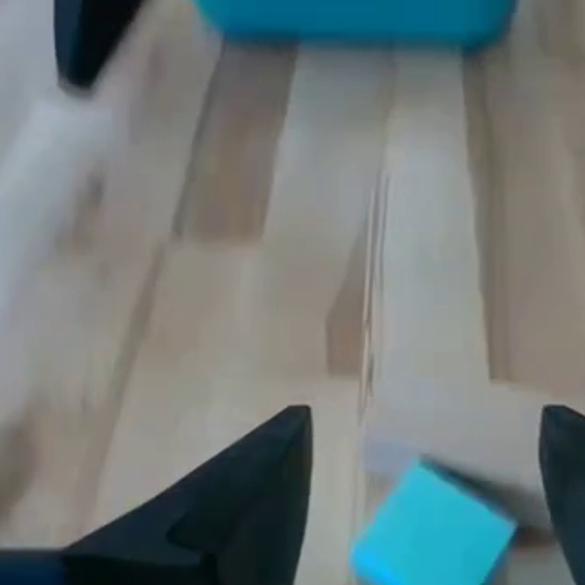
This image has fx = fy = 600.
Relative to the camera, the teal block sits at a depth of 142 mm.
For the jaws to point directly at the teal block, the camera frame direction is down.
